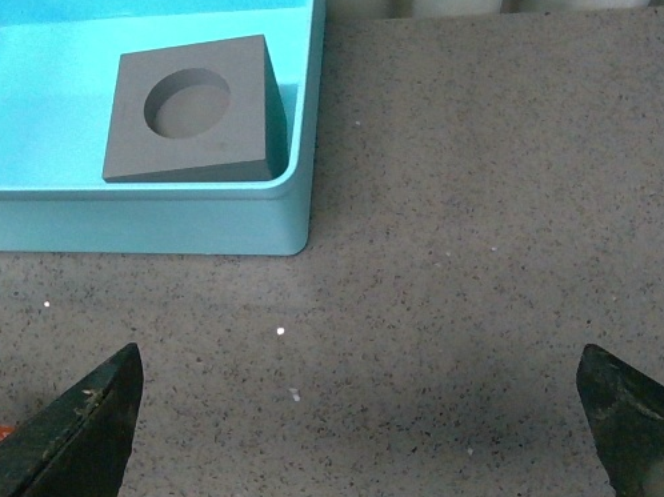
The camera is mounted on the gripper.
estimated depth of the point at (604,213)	330 millimetres
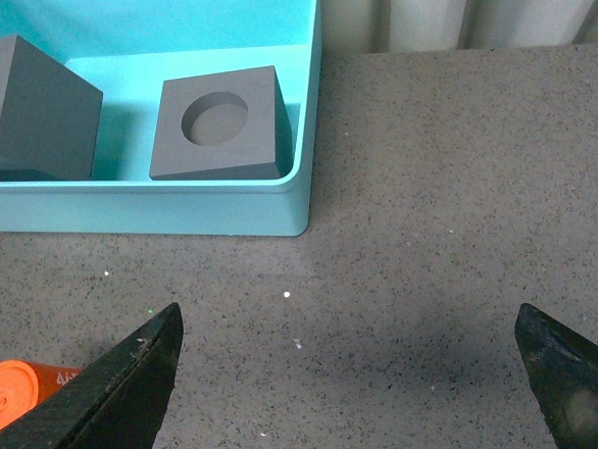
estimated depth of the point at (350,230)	330 millimetres
